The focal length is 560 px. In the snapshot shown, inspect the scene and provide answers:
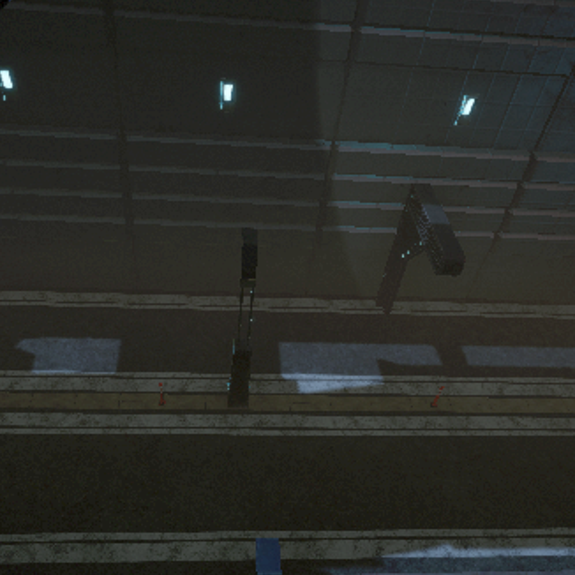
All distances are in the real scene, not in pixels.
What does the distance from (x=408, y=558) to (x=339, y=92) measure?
1214 cm

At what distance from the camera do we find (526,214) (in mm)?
18643

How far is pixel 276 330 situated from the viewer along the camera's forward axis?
1898cm

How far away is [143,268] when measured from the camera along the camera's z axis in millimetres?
19015

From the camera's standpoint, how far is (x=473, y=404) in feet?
57.7

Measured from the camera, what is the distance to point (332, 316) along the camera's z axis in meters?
19.8

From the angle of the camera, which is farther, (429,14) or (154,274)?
(154,274)

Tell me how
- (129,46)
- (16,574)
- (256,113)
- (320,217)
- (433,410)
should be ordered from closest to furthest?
(16,574) < (129,46) < (256,113) < (433,410) < (320,217)

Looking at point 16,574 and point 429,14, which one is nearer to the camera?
point 16,574

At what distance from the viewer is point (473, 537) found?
565 inches

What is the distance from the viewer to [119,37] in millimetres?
13906

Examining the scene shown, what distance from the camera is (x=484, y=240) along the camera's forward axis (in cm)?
1920

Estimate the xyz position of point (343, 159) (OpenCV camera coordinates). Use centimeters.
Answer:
(157, -366, 1669)

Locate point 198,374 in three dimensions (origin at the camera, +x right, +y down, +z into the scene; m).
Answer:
(-2.78, 2.73, 17.20)

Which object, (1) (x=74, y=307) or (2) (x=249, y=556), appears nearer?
(2) (x=249, y=556)

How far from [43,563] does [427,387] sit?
11882 mm

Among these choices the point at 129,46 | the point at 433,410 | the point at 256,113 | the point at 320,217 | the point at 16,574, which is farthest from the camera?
the point at 320,217

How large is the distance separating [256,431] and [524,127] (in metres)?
11.6

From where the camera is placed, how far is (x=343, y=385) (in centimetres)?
1757

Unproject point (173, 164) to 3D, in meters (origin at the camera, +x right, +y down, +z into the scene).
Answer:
(-3.32, -3.49, 16.34)

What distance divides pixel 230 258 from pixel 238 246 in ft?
1.95

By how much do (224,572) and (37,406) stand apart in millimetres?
7093

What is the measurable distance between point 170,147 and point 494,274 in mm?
12137
